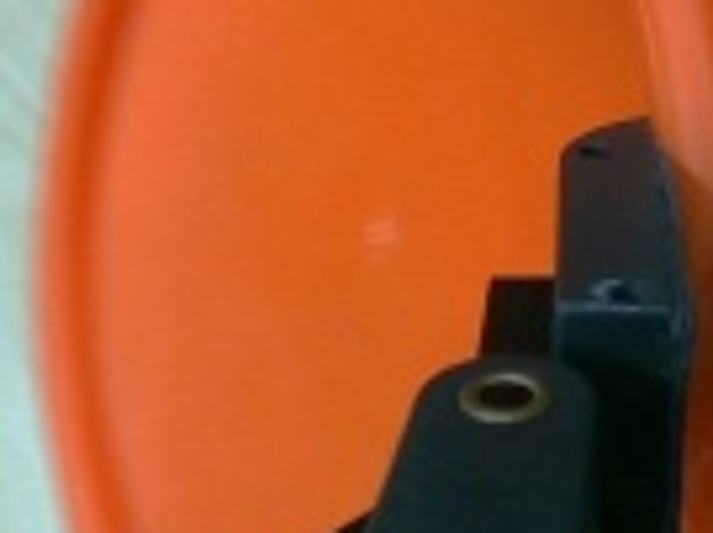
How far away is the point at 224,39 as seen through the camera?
198 millimetres

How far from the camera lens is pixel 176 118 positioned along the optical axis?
0.205m

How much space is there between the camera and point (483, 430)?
68 mm

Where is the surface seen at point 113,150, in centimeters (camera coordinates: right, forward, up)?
(-4.2, 21.6, 2.1)

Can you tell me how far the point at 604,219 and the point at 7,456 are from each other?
0.543ft

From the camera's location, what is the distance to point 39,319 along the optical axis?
0.707 feet

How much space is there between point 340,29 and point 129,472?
8.0 centimetres

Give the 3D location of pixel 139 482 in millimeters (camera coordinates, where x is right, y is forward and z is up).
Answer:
(-33, 199, -34)

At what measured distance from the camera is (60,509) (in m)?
0.213

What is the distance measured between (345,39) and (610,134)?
0.087 metres

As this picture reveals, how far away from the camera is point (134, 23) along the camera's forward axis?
216mm

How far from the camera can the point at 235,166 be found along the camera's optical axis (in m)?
0.194

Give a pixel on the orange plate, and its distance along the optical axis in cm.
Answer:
(345,208), 17.4 cm

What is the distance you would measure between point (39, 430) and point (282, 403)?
0.204ft

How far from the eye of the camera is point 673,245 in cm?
7.8
